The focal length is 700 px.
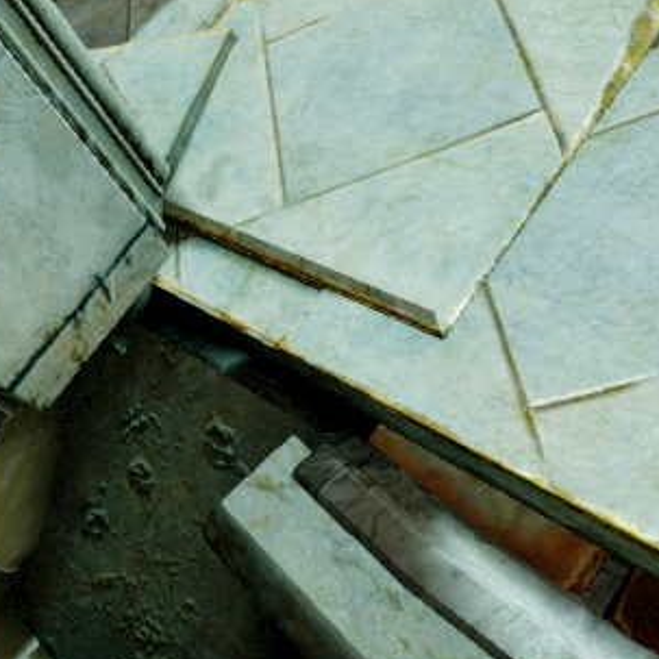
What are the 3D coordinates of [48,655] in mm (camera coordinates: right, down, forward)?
(-844, 981, 1940)

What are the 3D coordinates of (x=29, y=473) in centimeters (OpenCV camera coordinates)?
(-82, 39, 178)

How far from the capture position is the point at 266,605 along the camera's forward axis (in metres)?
1.19

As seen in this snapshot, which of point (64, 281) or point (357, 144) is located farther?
point (357, 144)

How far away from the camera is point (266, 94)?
172 cm

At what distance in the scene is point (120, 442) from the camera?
169cm

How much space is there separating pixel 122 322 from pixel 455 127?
82cm

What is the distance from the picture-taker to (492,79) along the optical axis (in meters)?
1.49

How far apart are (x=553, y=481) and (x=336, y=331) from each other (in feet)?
1.55

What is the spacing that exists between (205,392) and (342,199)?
0.51 meters

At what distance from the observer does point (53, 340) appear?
4.35 ft

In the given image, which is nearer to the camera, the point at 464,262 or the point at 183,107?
the point at 464,262

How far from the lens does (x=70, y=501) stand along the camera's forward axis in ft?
5.93

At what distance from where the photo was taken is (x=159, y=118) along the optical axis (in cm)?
176

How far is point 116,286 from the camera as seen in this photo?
4.60 ft

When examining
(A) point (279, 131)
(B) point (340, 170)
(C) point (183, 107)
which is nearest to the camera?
(B) point (340, 170)

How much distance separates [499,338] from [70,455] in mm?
1197

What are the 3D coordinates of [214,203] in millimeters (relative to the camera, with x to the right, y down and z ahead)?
(-269, -281, 1579)

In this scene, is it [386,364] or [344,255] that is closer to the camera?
[386,364]

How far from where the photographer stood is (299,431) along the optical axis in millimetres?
1381

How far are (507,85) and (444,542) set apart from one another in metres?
0.90

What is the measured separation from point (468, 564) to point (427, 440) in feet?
0.76

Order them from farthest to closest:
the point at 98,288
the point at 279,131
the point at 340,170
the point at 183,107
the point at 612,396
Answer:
the point at 183,107 → the point at 279,131 → the point at 340,170 → the point at 98,288 → the point at 612,396
